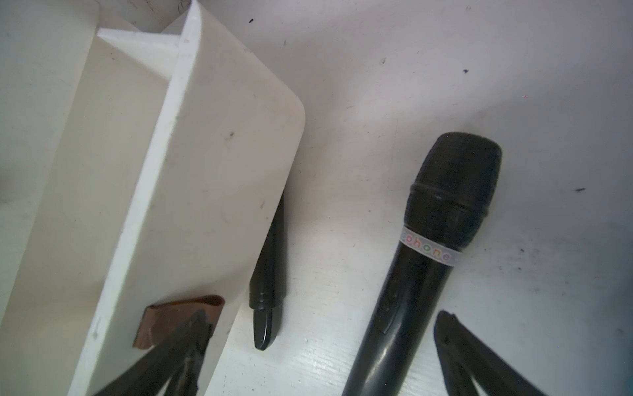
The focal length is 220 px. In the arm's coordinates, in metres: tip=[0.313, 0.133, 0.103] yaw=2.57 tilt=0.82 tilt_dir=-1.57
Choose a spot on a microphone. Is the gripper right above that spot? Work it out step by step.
Microphone: pixel (410, 301)
Where the gripper would land: (381, 287)
Error right in the image ≈ 0.028 m
Error up in the image ≈ 0.000 m
Image right, in the arm's axes = (cos(yaw), sin(yaw)) = (cos(2.57), sin(2.57)) = (-0.841, 0.541)
Image up, in the arm's axes = (-sin(yaw), cos(yaw)) = (-0.541, -0.841)
Move = error right * image right + error up * image up = 0.028 * (-0.841, 0.541) + 0.000 * (-0.541, -0.841) = (-0.024, 0.015) m
Goal = tip + move = (0.313, 0.133) + (-0.024, 0.015) = (0.289, 0.148) m
Length of the move = sqrt((-0.024)^2 + 0.015^2) = 0.028 m
Lined up (within 0.02 m)? 0.028 >= 0.02, so no
